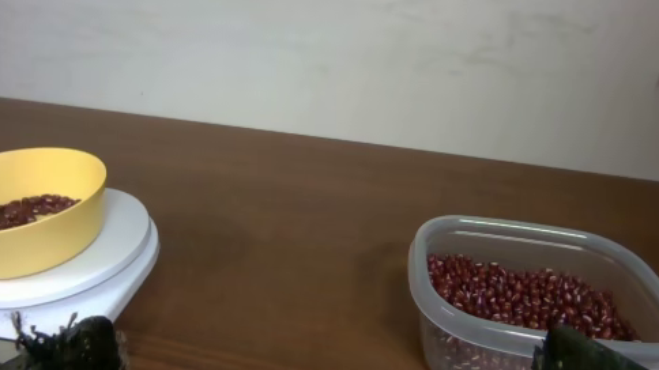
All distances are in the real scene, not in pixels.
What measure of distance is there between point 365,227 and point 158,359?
0.740 ft

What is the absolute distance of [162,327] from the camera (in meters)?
0.316

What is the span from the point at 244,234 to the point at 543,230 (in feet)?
0.846

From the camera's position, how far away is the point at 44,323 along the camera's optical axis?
281 millimetres

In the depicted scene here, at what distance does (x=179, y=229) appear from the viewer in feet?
1.373

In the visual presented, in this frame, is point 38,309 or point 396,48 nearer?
point 38,309

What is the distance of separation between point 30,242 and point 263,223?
204 mm

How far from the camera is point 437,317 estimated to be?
0.248 metres

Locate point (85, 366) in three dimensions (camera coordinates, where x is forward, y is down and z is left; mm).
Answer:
(84, 35, 46)

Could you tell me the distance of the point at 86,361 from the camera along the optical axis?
0.084m

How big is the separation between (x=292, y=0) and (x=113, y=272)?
39.5 cm

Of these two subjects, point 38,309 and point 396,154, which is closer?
point 38,309

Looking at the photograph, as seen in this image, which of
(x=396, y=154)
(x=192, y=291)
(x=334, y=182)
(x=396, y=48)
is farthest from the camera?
(x=396, y=154)

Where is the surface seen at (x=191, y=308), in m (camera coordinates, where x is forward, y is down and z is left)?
(0.333, 0.093, 0.104)

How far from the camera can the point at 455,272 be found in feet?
1.061

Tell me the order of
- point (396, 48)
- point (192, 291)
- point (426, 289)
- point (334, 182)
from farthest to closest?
1. point (396, 48)
2. point (334, 182)
3. point (192, 291)
4. point (426, 289)

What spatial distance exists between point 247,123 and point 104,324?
568mm

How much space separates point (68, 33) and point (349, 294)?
1.801ft

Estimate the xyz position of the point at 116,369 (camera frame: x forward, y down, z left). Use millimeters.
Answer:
(97, 40, 47)

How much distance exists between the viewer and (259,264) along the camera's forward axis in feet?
1.259

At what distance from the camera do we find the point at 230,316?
33.0cm

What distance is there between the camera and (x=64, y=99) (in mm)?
665

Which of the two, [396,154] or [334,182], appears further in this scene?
[396,154]
